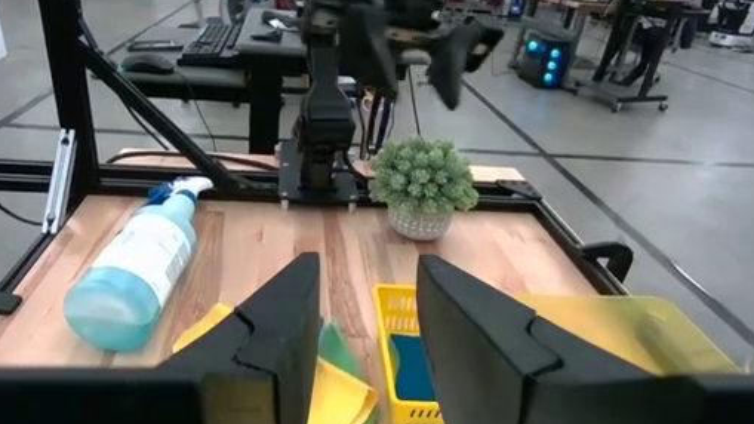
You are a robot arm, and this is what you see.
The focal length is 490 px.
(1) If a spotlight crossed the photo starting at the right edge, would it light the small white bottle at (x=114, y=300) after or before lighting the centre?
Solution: after
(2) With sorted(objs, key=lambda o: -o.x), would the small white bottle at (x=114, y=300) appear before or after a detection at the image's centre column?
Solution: after
